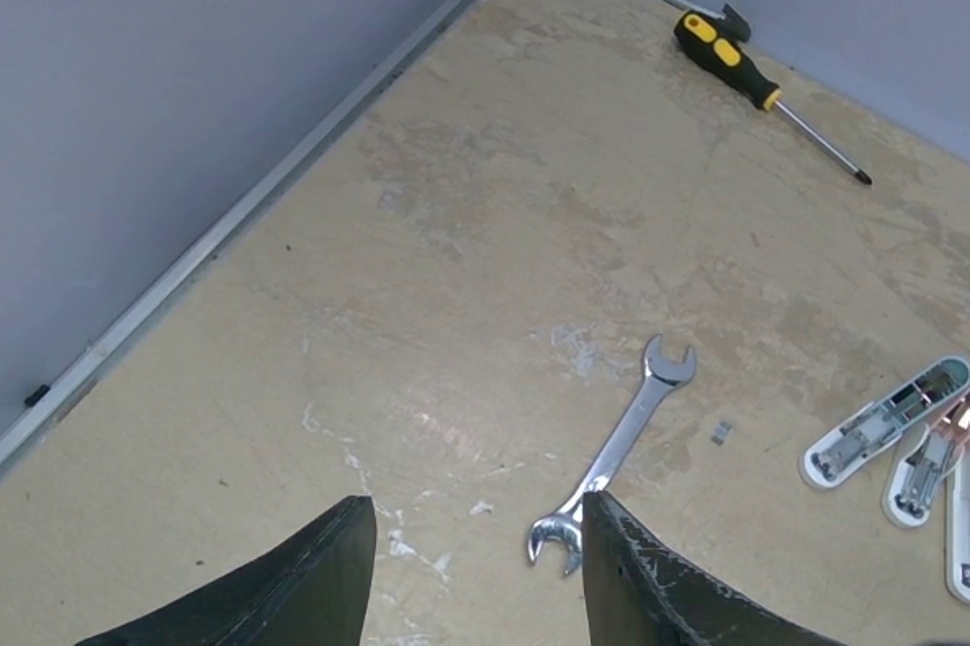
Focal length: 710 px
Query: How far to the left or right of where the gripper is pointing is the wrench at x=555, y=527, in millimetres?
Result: Right by 30 millimetres
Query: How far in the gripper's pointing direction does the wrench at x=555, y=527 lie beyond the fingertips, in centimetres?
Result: Around 12.4 centimetres
